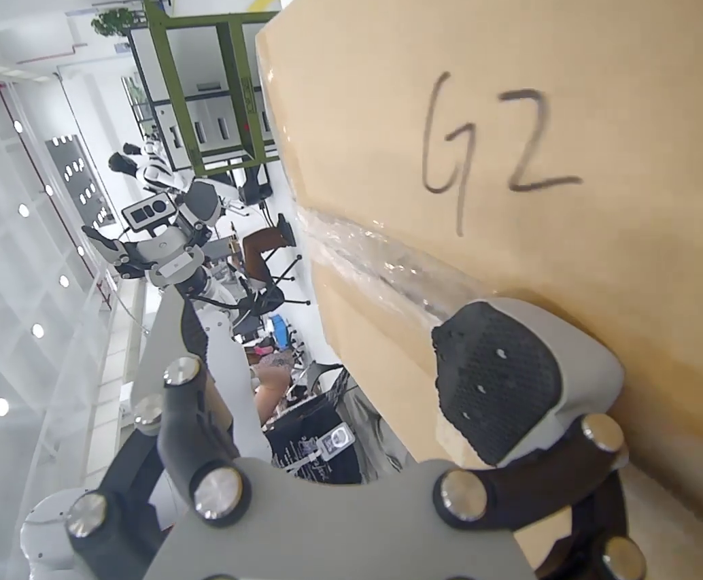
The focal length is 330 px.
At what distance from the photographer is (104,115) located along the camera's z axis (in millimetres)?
5250

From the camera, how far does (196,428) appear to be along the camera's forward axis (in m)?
0.072

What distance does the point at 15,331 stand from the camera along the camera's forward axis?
4.327m

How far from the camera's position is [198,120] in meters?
1.653

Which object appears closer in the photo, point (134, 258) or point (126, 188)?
point (134, 258)

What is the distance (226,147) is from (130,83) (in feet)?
16.565

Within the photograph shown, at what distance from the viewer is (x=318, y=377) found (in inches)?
50.15

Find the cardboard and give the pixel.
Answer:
[612,60]

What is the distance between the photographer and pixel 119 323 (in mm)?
5997

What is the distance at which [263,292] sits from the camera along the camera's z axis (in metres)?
3.235

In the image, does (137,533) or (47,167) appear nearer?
(137,533)

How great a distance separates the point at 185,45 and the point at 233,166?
0.581 meters

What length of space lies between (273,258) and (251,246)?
23.00 inches

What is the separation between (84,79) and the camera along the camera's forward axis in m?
4.891

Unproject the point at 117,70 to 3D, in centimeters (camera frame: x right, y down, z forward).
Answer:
(-391.3, -364.2, 500.4)

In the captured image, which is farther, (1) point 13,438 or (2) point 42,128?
(2) point 42,128

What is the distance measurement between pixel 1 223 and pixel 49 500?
256.57 inches

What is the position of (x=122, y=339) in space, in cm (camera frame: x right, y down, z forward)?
(-411.1, 89.2, 579.7)
